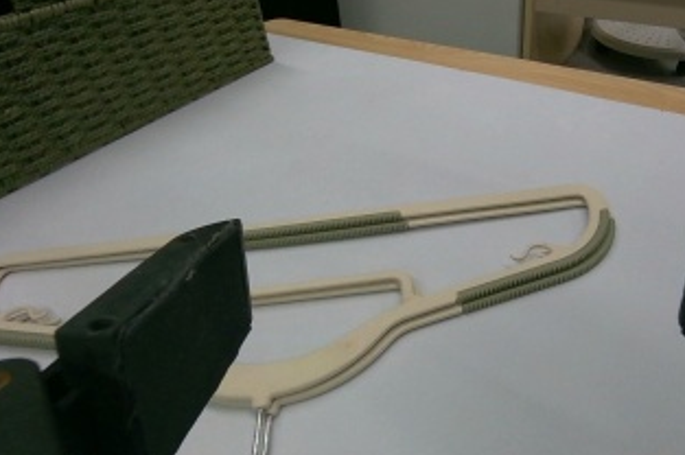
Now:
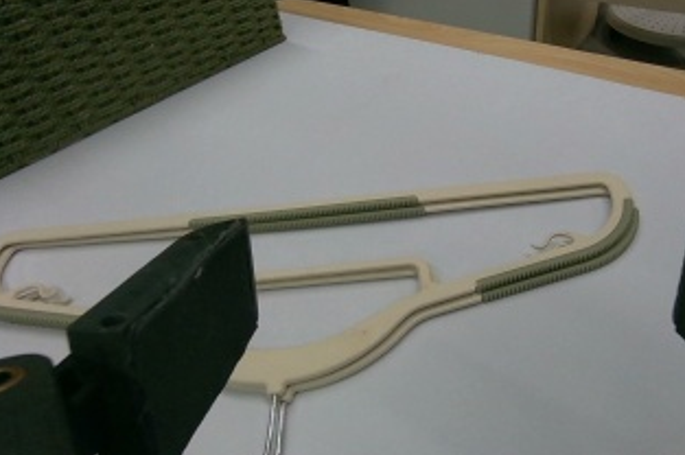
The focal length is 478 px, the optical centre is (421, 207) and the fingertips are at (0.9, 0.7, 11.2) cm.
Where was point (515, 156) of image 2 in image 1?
[496, 170]
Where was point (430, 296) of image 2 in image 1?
[413, 308]
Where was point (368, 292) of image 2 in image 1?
[352, 305]
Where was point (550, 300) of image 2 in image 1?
[529, 310]
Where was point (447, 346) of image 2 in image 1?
[430, 357]
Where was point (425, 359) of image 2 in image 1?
[408, 370]
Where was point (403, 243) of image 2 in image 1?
[386, 258]
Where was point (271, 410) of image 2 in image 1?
[257, 423]
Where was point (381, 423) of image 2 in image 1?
[366, 433]
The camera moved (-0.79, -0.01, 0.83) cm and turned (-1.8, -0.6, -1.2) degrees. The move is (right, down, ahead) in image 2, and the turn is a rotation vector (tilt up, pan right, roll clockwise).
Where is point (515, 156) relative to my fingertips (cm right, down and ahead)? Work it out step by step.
Same point in image 1: (496, 170)
Lens distortion: small
Without the rotation = (496, 170) rotated by (1.8, 0.6, 1.2) degrees = (502, 156)
Disparity in x = 502 - 515 = -13 px
Pixels from centre = 502 - 421 = 81 px
Depth = (focal length * move right - pixels from centre * move ahead) / disparity = (478 * (-0.79) - 81 * 0.83) / (-13) = (-377.62 - 67.23) / (-13) = -444.85 / (-13) = 34.2 cm
Right of the camera = (x - centre x) * depth / focal length = (515 - 421) * 34.2 / 478 = 6.7 cm
Down from the camera = (y - centre y) * depth / focal length = (156 - 207) * 34.2 / 478 = -3.6 cm
From the fingertips = (right, down, depth) - fingertips = (6.7, -3.6, 34.2) - (0.9, 0.7, 11.2) = (5.8, -4.3, 23.0) cm
Between the fingers? no
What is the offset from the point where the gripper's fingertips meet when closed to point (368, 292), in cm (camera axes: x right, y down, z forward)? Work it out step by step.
Same point in image 1: (352, 305)
Lens distortion: small, but the shift is too small to rely on once the turn is undone
Depth by eye ≈ 26.4 cm
Right of the camera = (x - centre x) * depth / focal length = (368 - 421) * 26.4 / 478 = -2.9 cm
Down from the camera = (y - centre y) * depth / focal length = (292 - 207) * 26.4 / 478 = 4.7 cm
From the fingertips = (right, down, depth) - fingertips = (-2.9, 4.7, 26.4) - (0.9, 0.7, 11.2) = (-3.8, 4.0, 15.2) cm
Between the fingers? no
